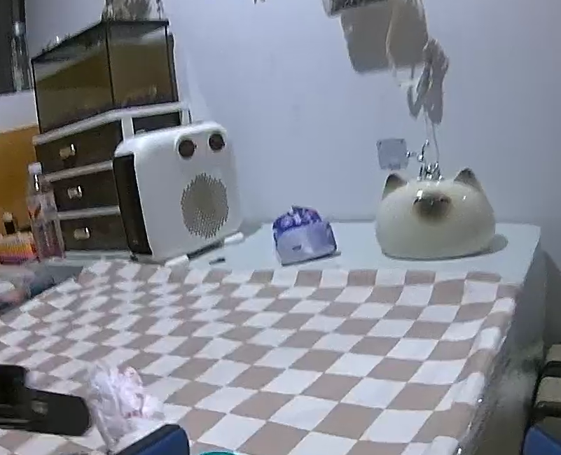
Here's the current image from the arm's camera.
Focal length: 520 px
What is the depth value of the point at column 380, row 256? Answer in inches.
That's 28.9 inches.

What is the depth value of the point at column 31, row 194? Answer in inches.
That's 42.4 inches.

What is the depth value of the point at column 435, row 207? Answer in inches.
That's 26.3 inches.

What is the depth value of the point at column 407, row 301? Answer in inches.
That's 21.4 inches.

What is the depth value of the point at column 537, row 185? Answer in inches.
That's 30.0 inches.

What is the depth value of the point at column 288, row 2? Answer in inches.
That's 36.5 inches.

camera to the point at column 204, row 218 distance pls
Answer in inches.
I'd estimate 35.6 inches.

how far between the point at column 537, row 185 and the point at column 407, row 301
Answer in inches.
Somewhere around 15.0 inches.

